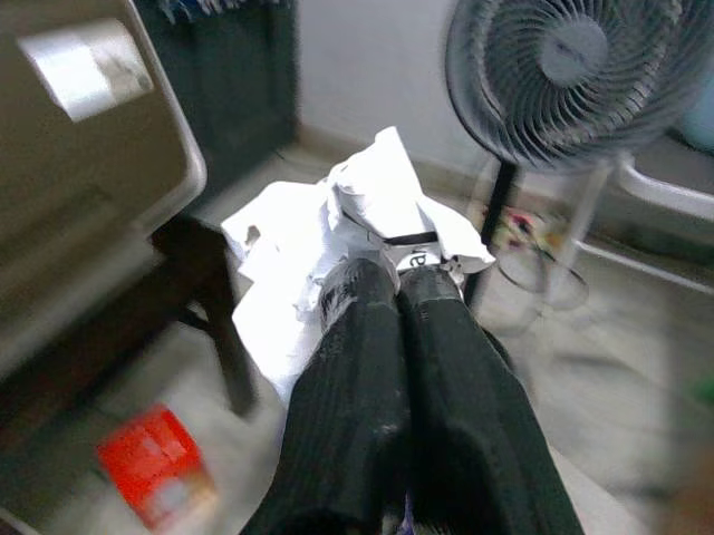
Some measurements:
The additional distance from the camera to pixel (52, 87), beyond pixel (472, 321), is 27.5 cm.
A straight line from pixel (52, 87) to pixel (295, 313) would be 35.0 cm long.
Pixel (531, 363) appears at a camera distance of 96.9 cm.
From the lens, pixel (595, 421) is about 88.3 cm away.
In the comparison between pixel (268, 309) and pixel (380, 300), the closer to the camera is pixel (380, 300).
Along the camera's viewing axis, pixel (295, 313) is 12.2 cm out.
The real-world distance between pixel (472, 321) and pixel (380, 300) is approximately 1.6 cm.
